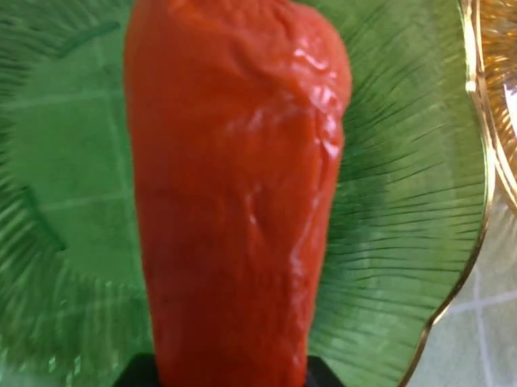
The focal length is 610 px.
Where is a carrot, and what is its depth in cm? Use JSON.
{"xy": [239, 202], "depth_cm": 8.1}
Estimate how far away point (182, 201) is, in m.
0.082
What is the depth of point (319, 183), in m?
0.083
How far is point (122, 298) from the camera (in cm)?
23.0
